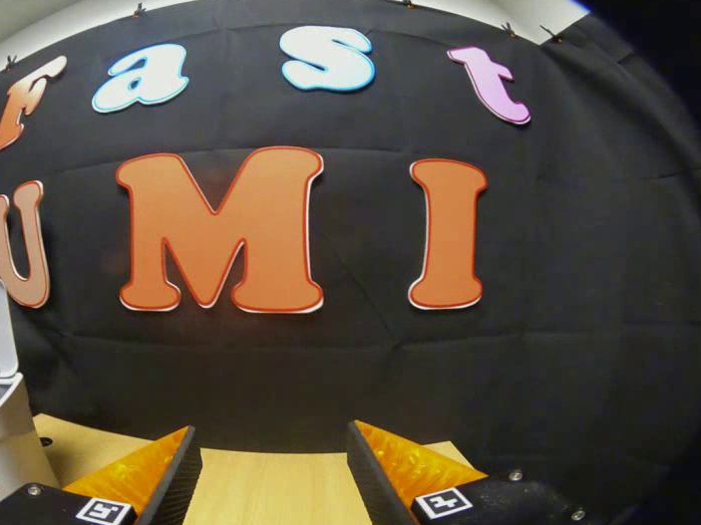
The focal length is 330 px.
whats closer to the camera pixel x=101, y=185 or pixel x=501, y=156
Pixel x=101, y=185.

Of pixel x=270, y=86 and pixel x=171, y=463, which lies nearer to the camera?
Pixel x=171, y=463.

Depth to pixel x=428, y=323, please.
About 54.7 cm.

